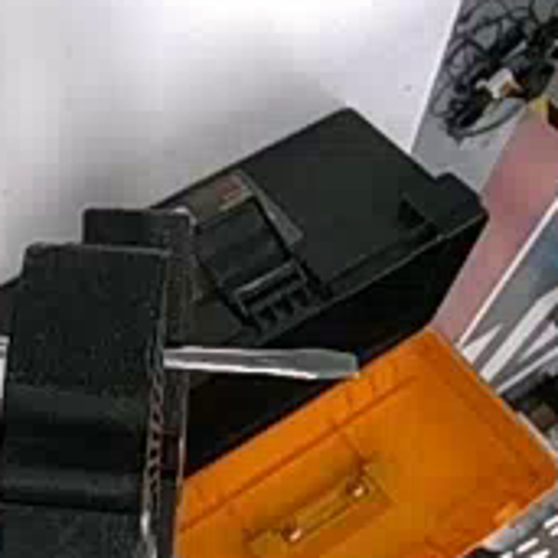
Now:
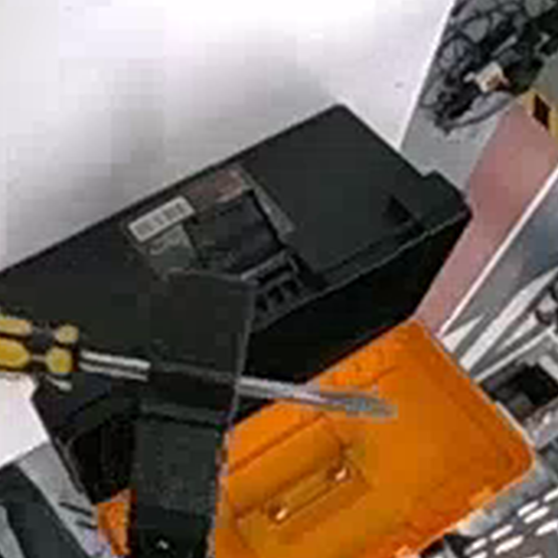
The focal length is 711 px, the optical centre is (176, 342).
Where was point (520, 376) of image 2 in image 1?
[542, 387]
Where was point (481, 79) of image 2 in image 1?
[492, 86]
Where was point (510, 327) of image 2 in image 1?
[530, 337]
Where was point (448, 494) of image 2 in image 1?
[472, 509]
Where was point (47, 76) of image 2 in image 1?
[36, 82]
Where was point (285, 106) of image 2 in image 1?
[289, 109]
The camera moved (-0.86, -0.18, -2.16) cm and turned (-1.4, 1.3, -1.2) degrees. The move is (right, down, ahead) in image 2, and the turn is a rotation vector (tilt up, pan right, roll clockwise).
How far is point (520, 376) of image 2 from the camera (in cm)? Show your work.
Same point in image 1: (542, 387)
Lens distortion: small
Corrected for the turn = (542, 387) rotated by (1.4, -1.3, 1.2) degrees = (521, 377)
Parallax in x = 521 - 520 = 1 px, too small to triangulate
Depth by eye ≈ 893.0 cm
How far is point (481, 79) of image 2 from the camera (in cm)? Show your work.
Same point in image 1: (492, 86)
Lens distortion: small
Corrected for the turn = (492, 86) rotated by (1.4, -1.3, 1.2) degrees = (481, 75)
Parallax in y = 75 - 79 = -4 px, too small to triangulate
Depth by eye ≈ 230.5 cm
